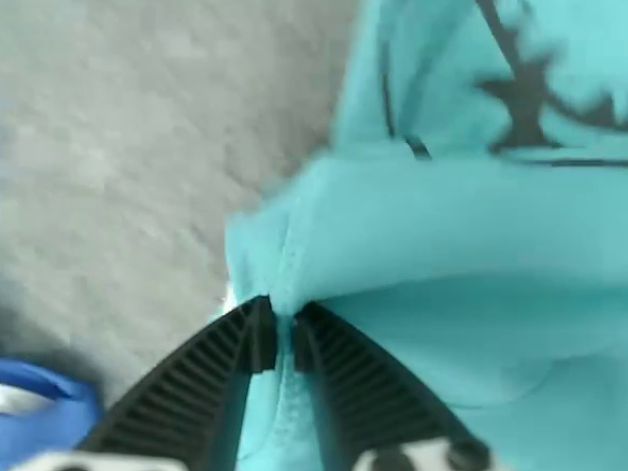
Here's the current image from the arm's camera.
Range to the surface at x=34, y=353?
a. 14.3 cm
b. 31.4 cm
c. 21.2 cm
c. 21.2 cm
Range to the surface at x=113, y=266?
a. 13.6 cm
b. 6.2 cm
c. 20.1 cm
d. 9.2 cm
c. 20.1 cm
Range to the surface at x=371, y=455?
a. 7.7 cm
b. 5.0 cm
a. 7.7 cm
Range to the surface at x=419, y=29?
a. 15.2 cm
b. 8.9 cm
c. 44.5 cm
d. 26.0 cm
a. 15.2 cm
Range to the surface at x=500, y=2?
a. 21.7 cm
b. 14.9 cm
b. 14.9 cm
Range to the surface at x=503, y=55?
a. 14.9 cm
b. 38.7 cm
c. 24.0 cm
a. 14.9 cm
